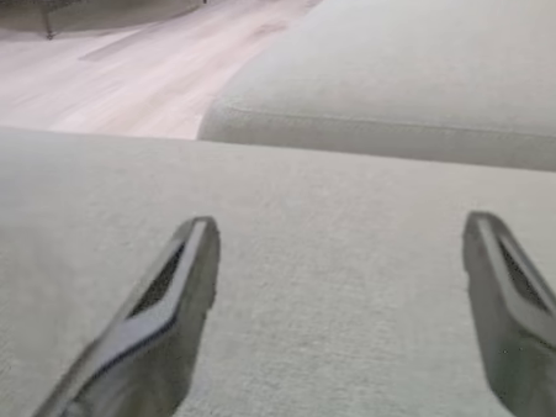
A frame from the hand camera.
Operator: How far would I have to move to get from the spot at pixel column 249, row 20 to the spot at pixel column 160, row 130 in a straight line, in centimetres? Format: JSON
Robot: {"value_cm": 103}
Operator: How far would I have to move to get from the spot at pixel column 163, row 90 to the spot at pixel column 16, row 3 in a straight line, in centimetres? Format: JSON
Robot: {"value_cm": 146}
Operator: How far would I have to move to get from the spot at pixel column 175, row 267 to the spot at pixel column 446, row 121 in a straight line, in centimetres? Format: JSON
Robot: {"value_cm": 52}
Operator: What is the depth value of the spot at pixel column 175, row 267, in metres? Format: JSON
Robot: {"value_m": 0.10}
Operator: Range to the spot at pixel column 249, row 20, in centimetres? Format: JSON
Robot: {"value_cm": 234}
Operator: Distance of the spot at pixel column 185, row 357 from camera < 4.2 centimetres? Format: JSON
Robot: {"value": false}
